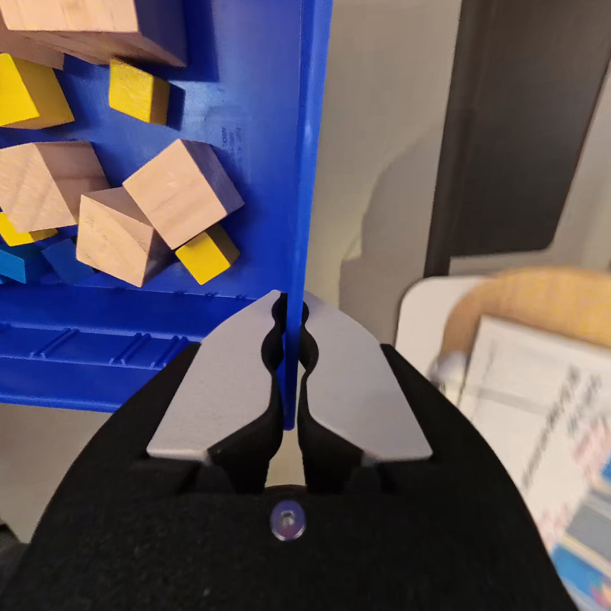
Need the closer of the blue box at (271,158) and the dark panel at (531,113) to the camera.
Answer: The blue box
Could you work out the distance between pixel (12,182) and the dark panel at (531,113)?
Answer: Approx. 13.9 inches
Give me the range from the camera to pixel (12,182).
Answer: Approx. 5.7 inches
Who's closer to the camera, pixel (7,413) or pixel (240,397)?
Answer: Pixel (240,397)
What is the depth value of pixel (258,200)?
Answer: Approx. 6.9 inches
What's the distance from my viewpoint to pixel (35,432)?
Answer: Approx. 13.2 inches
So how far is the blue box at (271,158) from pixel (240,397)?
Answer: Approx. 5.5 inches
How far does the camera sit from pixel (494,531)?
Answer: Approx. 2.0 inches
